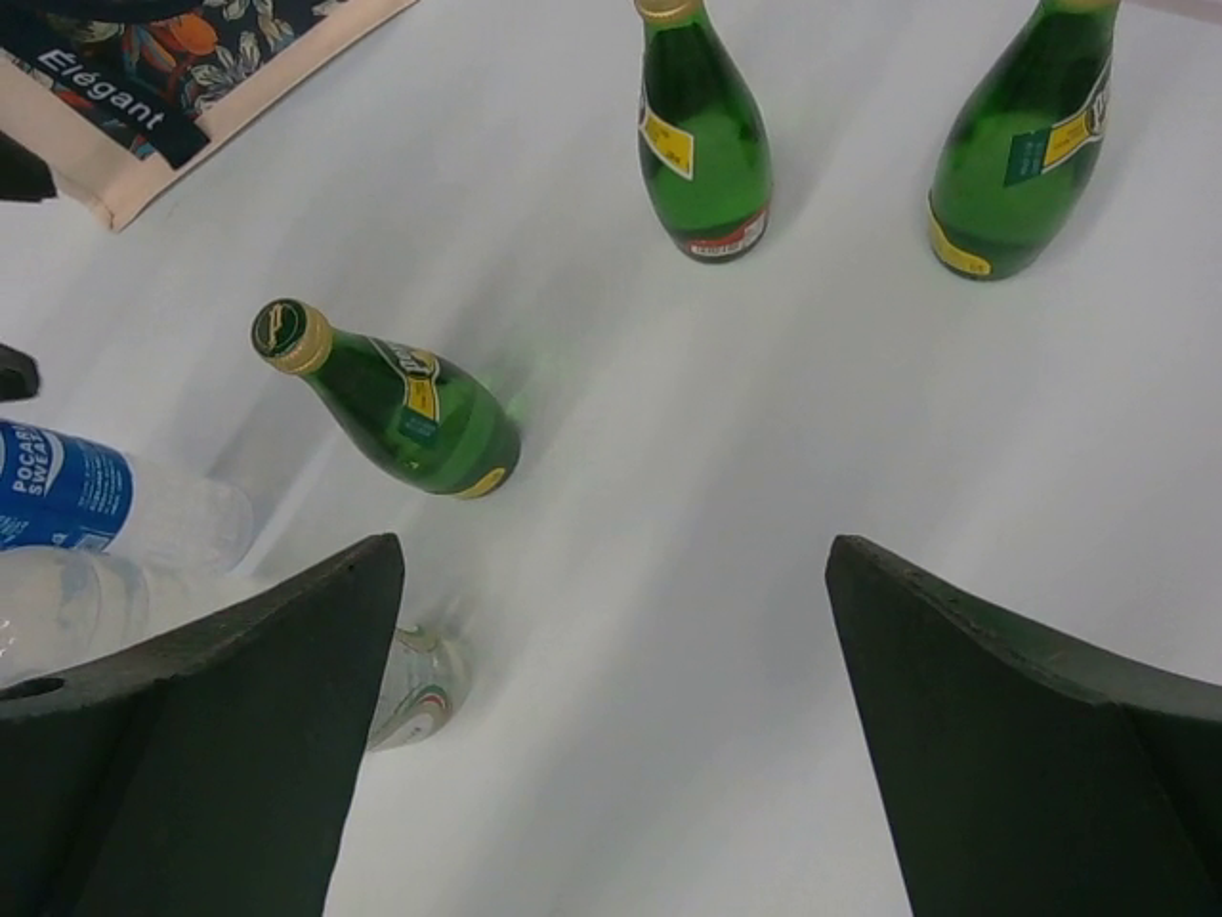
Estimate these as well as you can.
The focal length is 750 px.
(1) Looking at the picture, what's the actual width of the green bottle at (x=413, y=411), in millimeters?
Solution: Best guess: 51 millimeters.
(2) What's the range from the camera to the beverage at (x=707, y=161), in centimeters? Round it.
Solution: Looks like 36 centimeters.
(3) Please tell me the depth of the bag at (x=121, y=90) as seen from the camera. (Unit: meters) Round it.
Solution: About 0.53 meters.
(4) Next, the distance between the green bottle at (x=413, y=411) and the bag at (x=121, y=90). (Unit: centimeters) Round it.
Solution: About 40 centimeters.
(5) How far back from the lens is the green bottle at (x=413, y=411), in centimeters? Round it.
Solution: Roughly 35 centimeters.
